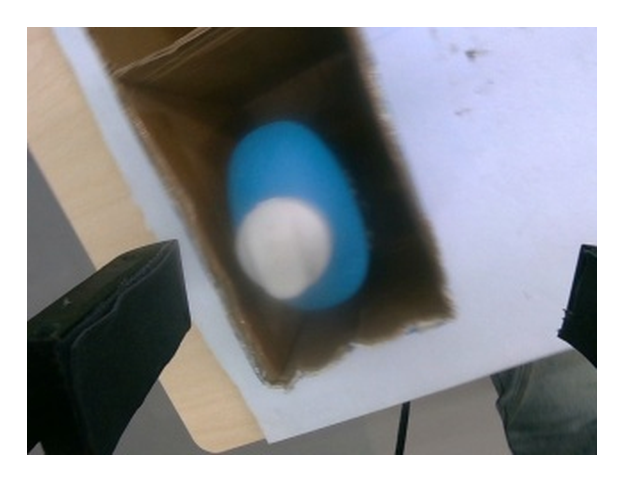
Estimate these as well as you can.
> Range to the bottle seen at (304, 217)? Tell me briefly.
132 mm or so.
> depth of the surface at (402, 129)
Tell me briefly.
Around 301 mm.
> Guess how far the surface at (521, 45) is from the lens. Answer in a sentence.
I'd estimate 274 mm.
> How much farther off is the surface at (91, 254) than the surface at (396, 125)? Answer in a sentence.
The surface at (91, 254) is 95 mm farther back.
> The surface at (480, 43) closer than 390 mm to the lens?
yes
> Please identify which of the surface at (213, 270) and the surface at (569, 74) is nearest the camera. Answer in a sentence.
The surface at (213, 270) is closest.
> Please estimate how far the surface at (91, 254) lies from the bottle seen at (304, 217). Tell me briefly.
Approximately 340 mm.
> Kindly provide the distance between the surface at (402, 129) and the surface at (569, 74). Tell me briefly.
Roughly 128 mm in a straight line.
